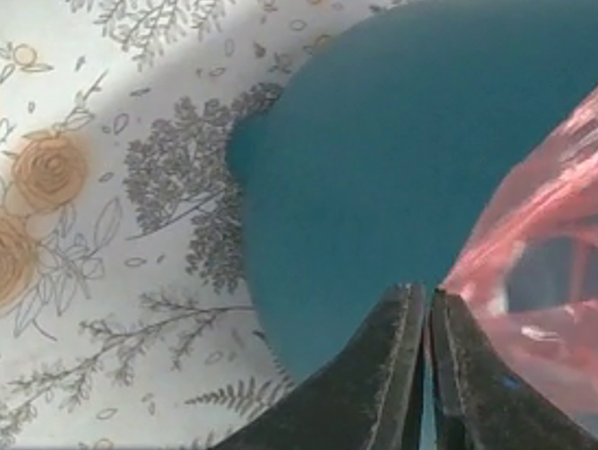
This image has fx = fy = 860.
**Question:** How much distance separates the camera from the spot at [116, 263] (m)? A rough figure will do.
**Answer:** 0.36 meters

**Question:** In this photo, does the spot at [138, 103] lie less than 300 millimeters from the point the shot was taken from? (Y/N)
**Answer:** N

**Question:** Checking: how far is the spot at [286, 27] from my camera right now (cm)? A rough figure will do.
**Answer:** 40 centimeters

